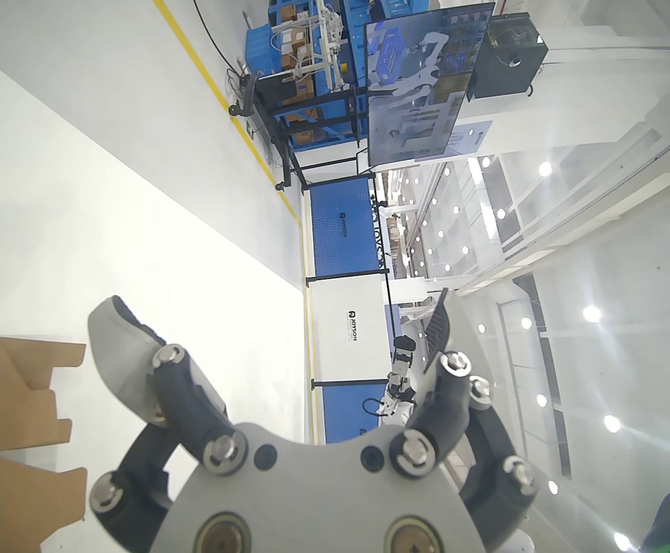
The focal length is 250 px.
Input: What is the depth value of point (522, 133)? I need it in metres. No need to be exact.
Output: 3.1 m
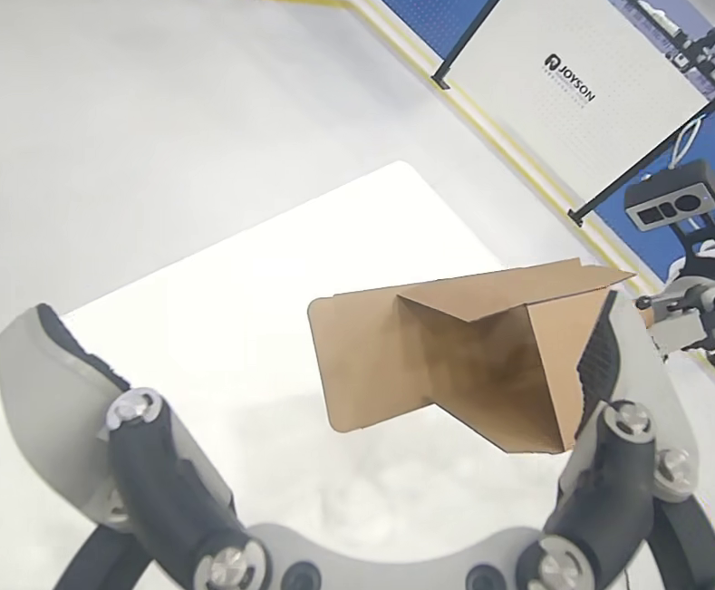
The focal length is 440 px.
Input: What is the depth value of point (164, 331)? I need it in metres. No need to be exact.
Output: 0.4 m
